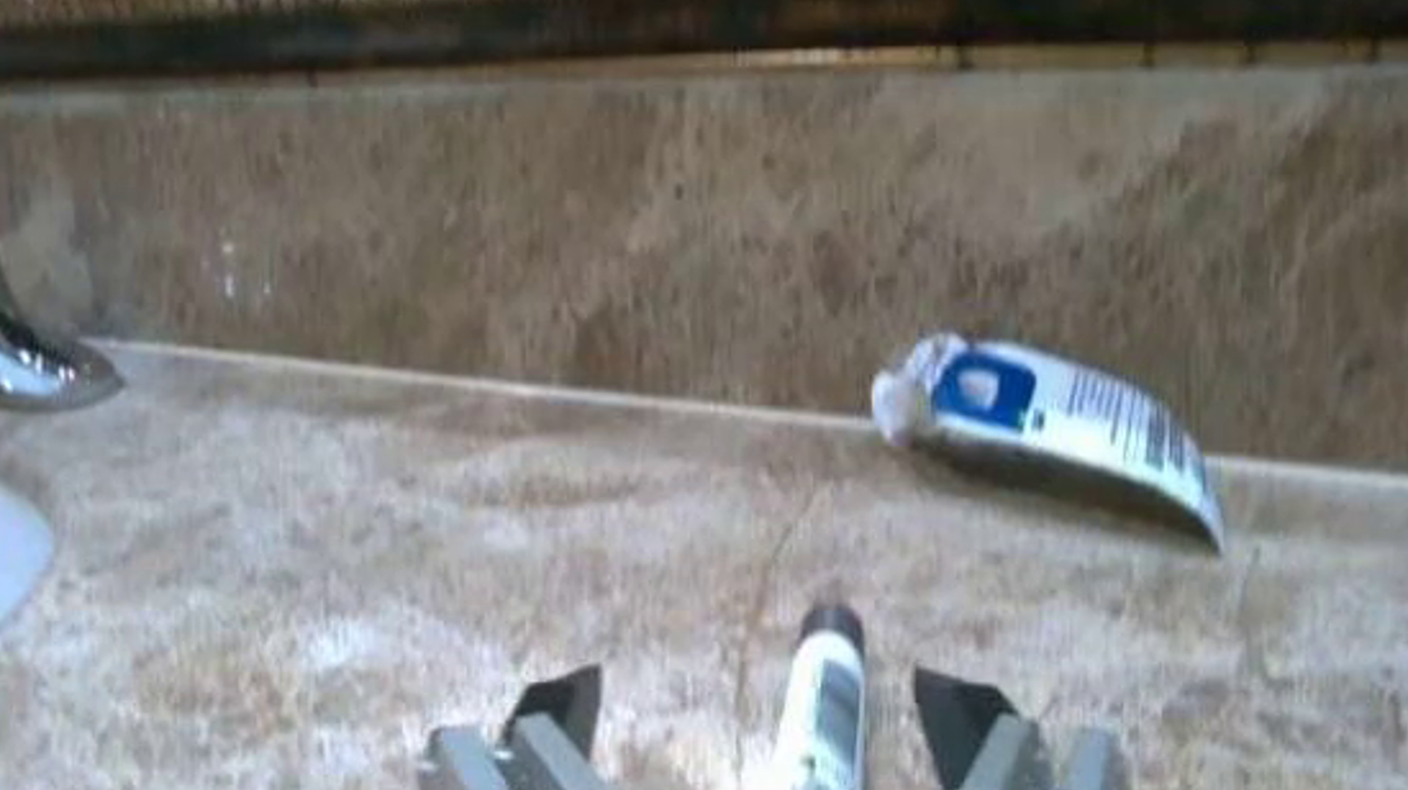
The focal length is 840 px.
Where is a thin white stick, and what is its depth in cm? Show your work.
Position in the image: (819, 704)
Opposite edges: (786, 698), (865, 698)
Size in the image = 865 - 786 = 79 px
Actual size ≈ 2.2 cm
Depth = focal length × actual size / size in the image = 840 × 2.2 / 79 = 23.4 cm
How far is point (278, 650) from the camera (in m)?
0.29
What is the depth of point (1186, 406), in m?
0.36
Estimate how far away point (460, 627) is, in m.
0.30
